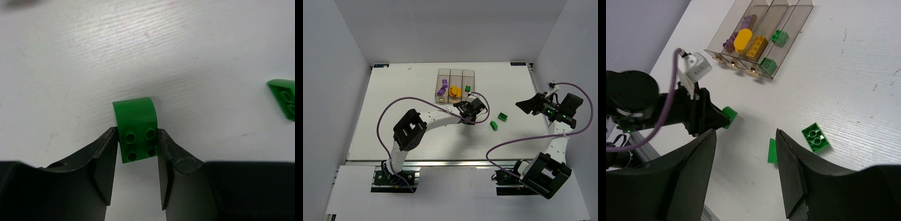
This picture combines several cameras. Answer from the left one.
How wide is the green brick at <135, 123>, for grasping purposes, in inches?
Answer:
Around 1.2 in, I'd say.
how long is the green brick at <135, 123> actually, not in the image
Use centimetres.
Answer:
Looks like 5.0 cm.
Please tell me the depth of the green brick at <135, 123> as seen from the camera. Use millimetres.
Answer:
I'd say 139 mm.
